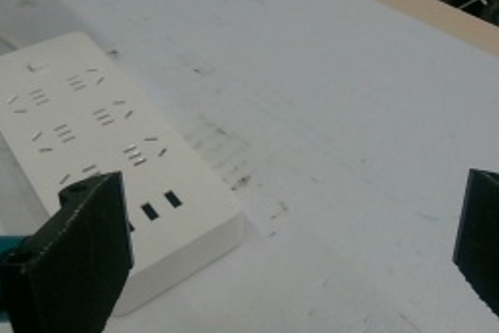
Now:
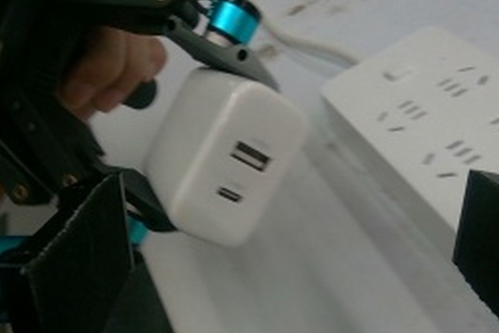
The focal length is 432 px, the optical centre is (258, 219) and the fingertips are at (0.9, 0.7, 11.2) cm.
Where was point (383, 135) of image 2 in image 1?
[7, 115]
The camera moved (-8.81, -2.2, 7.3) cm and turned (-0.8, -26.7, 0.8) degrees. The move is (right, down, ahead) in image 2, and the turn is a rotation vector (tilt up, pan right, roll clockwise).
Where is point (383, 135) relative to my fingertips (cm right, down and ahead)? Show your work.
Same point in image 1: (7, 115)
Lens distortion: small
Corrected for the turn = (7, 115) rotated by (0.8, 26.7, -0.8) degrees = (230, 125)
Parallax in x = 230 - 383 = -153 px
Pixels from centre = 230 - 258 = -28 px
Depth = (focal length * move right - pixels from centre * move ahead) / parallax = (432 * (-8.81) - (-28) * 7.3) / (-153) = (-3805.92 - (-204.4)) / (-153) = -3601.52 / (-153) = 23.5 cm
Right of the camera = (x - centre x) * depth / focal length = (383 - 258) * 23.5 / 432 = 6.8 cm
Down from the camera = (y - centre y) * depth / focal length = (135 - 219) * 23.5 / 432 = -4.6 cm
Offset = (right, down, depth) - fingertips = (6.8, -4.6, 23.5) - (0.9, 0.7, 11.2) = (5.9, -5.3, 12.3) cm
Between the fingers? no
